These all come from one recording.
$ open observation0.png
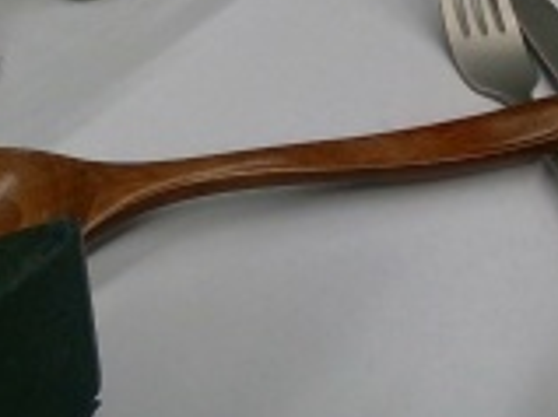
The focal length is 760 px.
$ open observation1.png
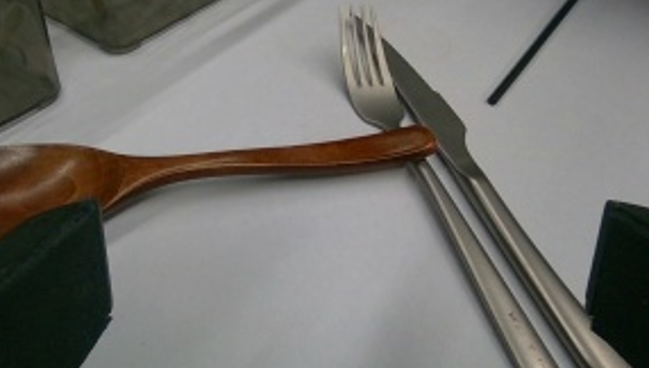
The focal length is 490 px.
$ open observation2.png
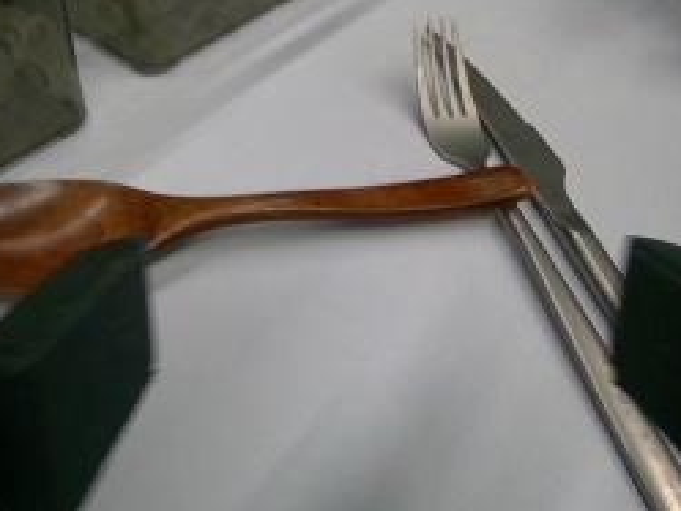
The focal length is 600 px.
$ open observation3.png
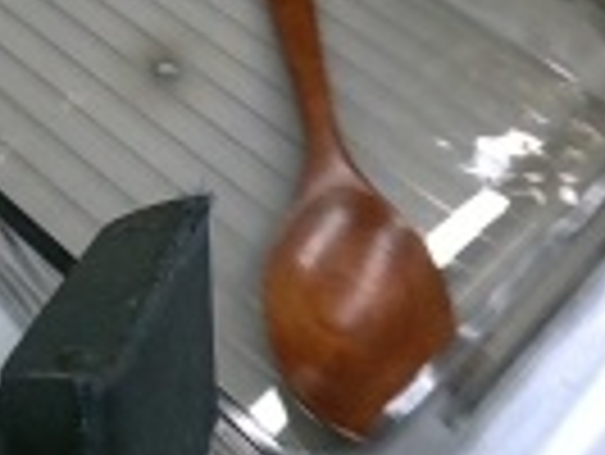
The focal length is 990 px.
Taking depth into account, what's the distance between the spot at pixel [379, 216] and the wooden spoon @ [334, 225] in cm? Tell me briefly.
Approximately 1.1cm.
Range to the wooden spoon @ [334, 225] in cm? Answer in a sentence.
It's 22.9cm away.
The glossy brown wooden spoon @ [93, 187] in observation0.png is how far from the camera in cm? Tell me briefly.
17.4cm or so.
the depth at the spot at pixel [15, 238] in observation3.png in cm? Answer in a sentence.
It's about 16.8cm away.
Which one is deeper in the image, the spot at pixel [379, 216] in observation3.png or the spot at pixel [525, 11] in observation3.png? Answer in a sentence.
The spot at pixel [525, 11] in observation3.png, it's more distant.
